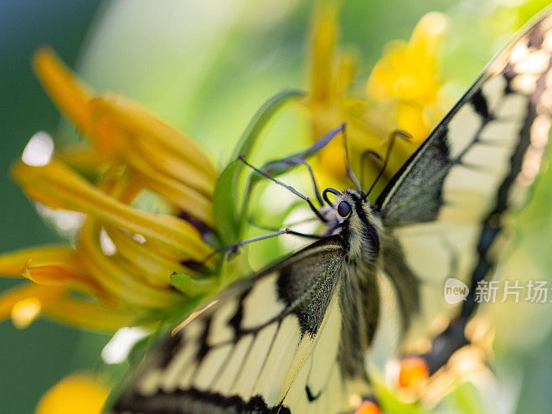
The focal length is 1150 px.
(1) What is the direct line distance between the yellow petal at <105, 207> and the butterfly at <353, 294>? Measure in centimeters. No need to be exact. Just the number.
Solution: 3
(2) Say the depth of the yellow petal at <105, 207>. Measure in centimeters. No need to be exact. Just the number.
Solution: 13
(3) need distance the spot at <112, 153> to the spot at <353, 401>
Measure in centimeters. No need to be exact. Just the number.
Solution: 4
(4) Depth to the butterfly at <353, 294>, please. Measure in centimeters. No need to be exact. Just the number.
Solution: 14
